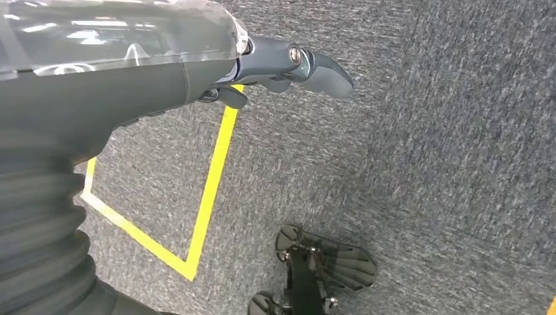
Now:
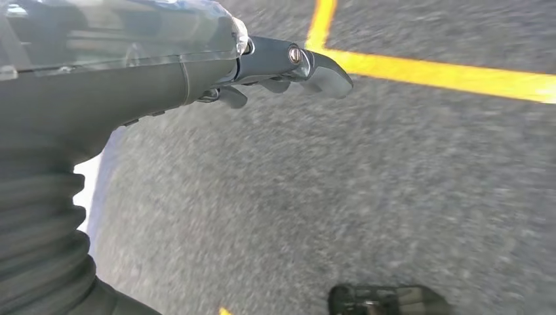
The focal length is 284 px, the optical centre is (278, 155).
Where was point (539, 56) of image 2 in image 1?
[521, 99]
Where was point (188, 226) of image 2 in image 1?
[160, 131]
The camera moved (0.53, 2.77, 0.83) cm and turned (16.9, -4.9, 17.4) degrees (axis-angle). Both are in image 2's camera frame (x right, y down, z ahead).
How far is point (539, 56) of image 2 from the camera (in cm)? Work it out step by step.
Same point in image 1: (521, 99)
Lens distortion: small
Without the rotation = (521, 99) rotated by (-16.9, 4.9, -17.4) degrees = (535, 106)
Disparity in y = 106 − 56 = 50 px
Pixels from centre = 106 − 155 = -49 px
Depth = (focal length × move down − pixels from centre × move ahead) / disparity = (284 × 2.77 − (-49) × 0.83) / 50 = (786.68 − (-40.67)) / 50 = 827.35 / 50 = 16.5 cm
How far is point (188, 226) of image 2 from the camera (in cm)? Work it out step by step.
Same point in image 1: (160, 131)
Lens distortion: small
Without the rotation = (160, 131) rotated by (-16.9, 4.9, -17.4) degrees = (195, 247)
Disparity in y = 247 − 226 = 21 px
Pixels from centre = 247 − 155 = 92 px
Depth = (focal length × move down − pixels from centre × move ahead) / disparity = (284 × 2.77 − 92 × 0.83) / 21 = (786.68 − 76.36) / 21 = 710.32 / 21 = 33.8 cm
